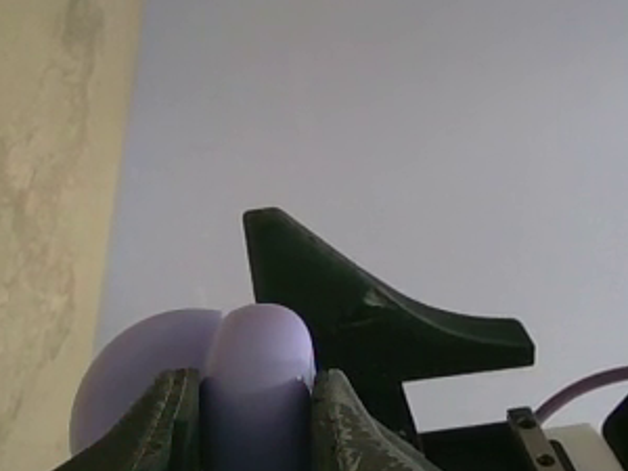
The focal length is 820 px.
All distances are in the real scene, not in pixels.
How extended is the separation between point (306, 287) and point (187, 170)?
470 mm

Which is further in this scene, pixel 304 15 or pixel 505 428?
pixel 304 15

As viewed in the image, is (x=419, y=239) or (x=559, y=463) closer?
(x=559, y=463)

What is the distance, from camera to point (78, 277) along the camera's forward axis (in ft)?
2.117

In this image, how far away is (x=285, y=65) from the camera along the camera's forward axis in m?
0.725

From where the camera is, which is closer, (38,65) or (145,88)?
(38,65)

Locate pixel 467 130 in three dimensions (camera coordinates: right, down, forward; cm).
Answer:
(13.6, -9.3, 72.7)

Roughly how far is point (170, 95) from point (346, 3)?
17.6cm

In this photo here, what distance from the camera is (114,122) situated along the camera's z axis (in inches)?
26.52

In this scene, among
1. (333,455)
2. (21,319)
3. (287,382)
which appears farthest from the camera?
(21,319)

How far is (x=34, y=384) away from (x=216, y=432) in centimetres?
47.5

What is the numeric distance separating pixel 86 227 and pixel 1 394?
0.169 metres

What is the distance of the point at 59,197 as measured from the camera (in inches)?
22.34

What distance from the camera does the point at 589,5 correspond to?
0.723 metres

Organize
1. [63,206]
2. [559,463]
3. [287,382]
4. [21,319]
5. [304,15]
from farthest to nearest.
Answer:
1. [304,15]
2. [63,206]
3. [21,319]
4. [559,463]
5. [287,382]

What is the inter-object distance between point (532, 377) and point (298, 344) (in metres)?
0.630

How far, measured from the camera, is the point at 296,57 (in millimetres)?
725

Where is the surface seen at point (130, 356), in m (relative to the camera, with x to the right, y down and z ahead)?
(-0.038, 0.025, 0.166)

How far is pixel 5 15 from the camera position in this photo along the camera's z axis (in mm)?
431

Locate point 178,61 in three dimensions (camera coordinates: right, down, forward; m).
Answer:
(-0.120, -0.154, 0.725)

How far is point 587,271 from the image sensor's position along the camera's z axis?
0.733m

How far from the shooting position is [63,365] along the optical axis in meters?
0.636

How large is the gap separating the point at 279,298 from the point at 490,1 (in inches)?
20.70
